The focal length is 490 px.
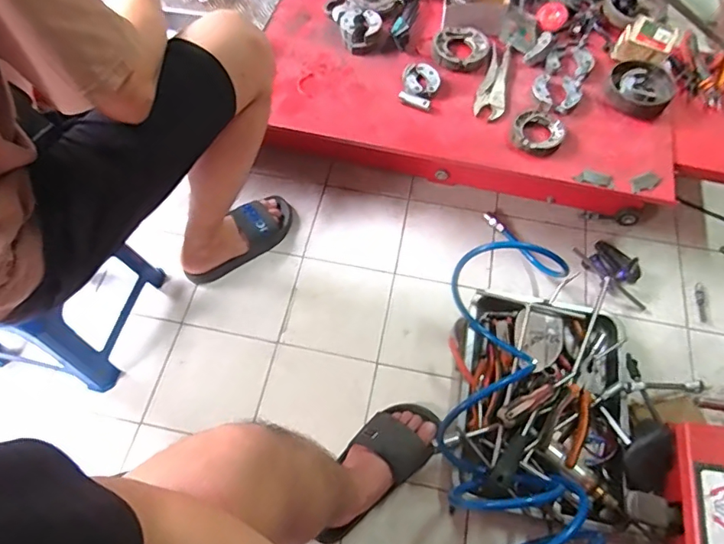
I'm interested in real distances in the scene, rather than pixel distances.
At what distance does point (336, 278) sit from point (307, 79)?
44.6cm

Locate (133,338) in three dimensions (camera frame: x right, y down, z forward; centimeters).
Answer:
(-45.2, 13.2, 97.2)

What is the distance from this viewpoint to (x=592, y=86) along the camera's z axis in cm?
108.2

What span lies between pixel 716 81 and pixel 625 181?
396 mm

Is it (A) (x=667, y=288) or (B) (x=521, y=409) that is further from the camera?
(A) (x=667, y=288)

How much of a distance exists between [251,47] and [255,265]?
492mm

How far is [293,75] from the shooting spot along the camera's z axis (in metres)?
1.09

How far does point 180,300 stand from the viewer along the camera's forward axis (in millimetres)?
1021

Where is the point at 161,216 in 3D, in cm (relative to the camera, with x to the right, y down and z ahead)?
(-46.3, -12.7, 113.6)

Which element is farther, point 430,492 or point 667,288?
point 667,288

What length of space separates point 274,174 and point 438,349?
0.55 meters

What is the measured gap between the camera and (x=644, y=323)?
1017 mm

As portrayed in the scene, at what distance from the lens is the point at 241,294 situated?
40.97 inches

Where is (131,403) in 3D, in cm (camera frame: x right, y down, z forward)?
(-44.4, 25.4, 94.8)

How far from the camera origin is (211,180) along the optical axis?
83.6 centimetres

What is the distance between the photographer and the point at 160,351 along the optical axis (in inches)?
38.48

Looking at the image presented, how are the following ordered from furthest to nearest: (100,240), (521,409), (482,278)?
1. (482,278)
2. (521,409)
3. (100,240)

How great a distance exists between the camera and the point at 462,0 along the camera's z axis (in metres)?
1.13

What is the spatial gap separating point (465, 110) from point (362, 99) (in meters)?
0.22

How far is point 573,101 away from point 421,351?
612 millimetres

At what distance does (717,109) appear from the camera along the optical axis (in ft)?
3.45

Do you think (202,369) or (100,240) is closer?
(100,240)

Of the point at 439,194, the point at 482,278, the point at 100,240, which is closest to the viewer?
the point at 100,240
